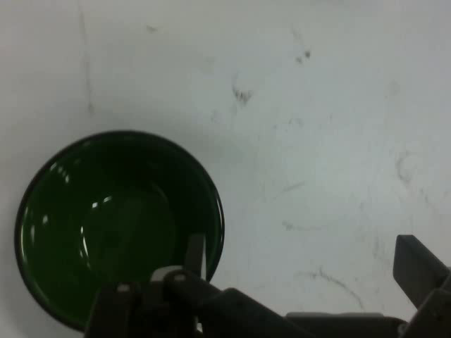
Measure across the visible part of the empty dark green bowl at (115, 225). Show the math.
Real span ≈ 15.9 cm
Edges: (17, 262), (212, 181)
Span in pixels = sqrt((212 - 17)^2 + (262 - 181)^2) = 211 px
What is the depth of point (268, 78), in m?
0.432
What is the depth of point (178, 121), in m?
0.410
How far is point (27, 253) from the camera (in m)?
0.325
